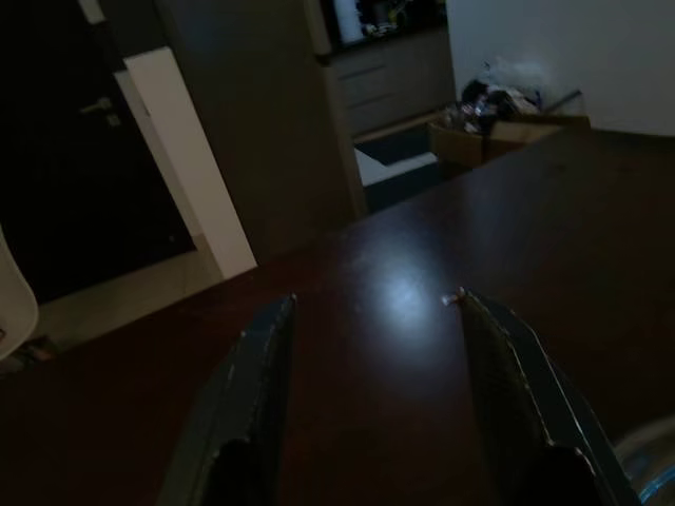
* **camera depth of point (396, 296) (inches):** 16.8
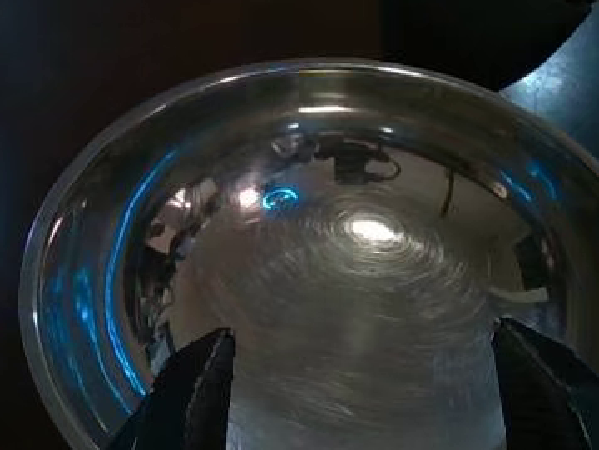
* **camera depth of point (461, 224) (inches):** 9.4
